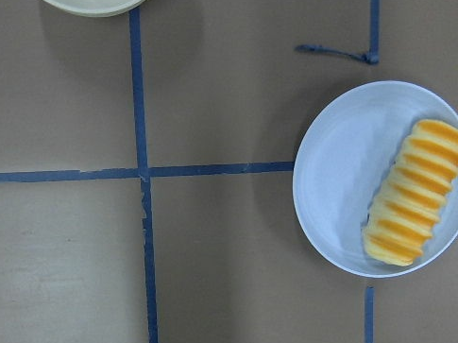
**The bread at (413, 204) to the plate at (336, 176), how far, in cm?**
about 7.9 cm

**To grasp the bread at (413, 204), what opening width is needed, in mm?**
about 63 mm

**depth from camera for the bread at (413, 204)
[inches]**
about 17.2 in

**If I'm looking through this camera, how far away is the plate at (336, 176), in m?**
about 0.466 m

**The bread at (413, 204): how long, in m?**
about 0.152 m

